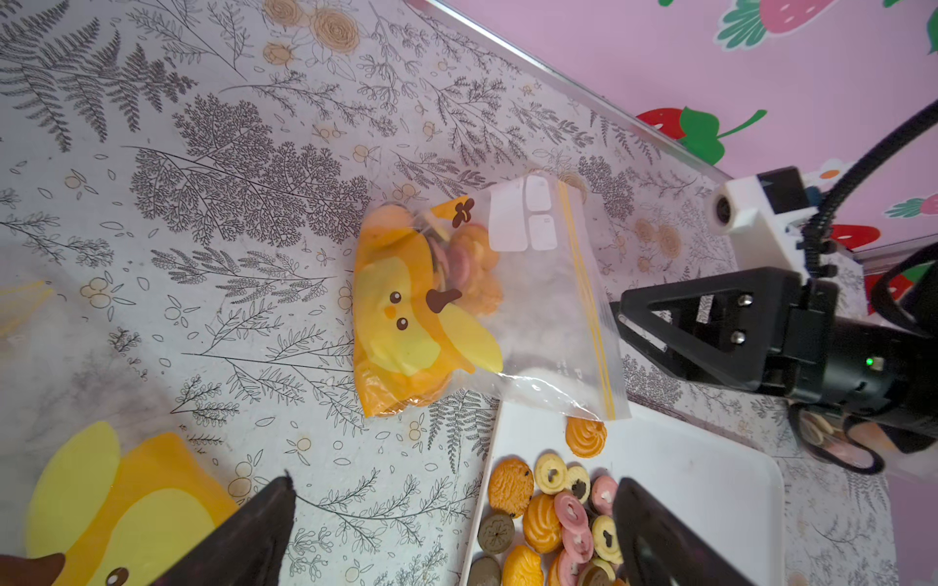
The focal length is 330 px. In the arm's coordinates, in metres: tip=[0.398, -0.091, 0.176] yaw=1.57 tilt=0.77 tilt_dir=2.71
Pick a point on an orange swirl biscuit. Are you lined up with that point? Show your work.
Orange swirl biscuit: at (584, 432)
Spot straight below the gripper: (377, 423)
Gap right in the picture: about 0.178 m
Gap up in the picture: about -0.015 m
Picture right, in the arm's axes = (cos(yaw), sin(yaw)) = (cos(1.57), sin(1.57)) = (0.001, 1.000)
Picture up, in the arm's axes = (-sin(yaw), cos(yaw)) = (-1.000, 0.001)
Move = gap right * picture right + gap up * picture up = 0.178 * (0.001, 1.000) + (-0.015) * (-1.000, 0.001) = (0.015, 0.178) m
Target = tip + move = (0.398, -0.091) + (0.015, 0.178) = (0.413, 0.087) m
Length of the move = sqrt(0.015^2 + 0.178^2) = 0.179 m
Lined up (within 0.02 m)? 0.179 >= 0.02, so no
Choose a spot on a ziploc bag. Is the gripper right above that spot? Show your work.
Ziploc bag: at (480, 306)
Spot straight below the gripper: (377, 423)
Gap right in the picture: about 0.054 m
Gap up in the picture: about 0.073 m
Picture right, in the arm's axes = (cos(yaw), sin(yaw)) = (cos(1.57), sin(1.57)) = (0.001, 1.000)
Picture up, in the arm's axes = (-sin(yaw), cos(yaw)) = (-1.000, 0.001)
Move = gap right * picture right + gap up * picture up = 0.054 * (0.001, 1.000) + 0.073 * (-1.000, 0.001) = (-0.073, 0.054) m
Target = tip + move = (0.398, -0.091) + (-0.073, 0.054) = (0.325, -0.037) m
Length of the move = sqrt((-0.073)^2 + 0.054^2) = 0.091 m
Lined up (within 0.02 m)? 0.091 >= 0.02, so no
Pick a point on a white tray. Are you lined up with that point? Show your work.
White tray: at (711, 479)
Spot straight below the gripper: (377, 423)
Gap right in the picture: about 0.352 m
Gap up in the picture: about -0.071 m
Picture right, in the arm's axes = (cos(yaw), sin(yaw)) = (cos(1.57), sin(1.57)) = (0.001, 1.000)
Picture up, in the arm's axes = (-sin(yaw), cos(yaw)) = (-1.000, 0.001)
Move = gap right * picture right + gap up * picture up = 0.352 * (0.001, 1.000) + (-0.071) * (-1.000, 0.001) = (0.071, 0.352) m
Target = tip + move = (0.398, -0.091) + (0.071, 0.352) = (0.469, 0.261) m
Length of the move = sqrt(0.071^2 + 0.352^2) = 0.359 m
Lined up (within 0.02 m)? 0.359 >= 0.02, so no
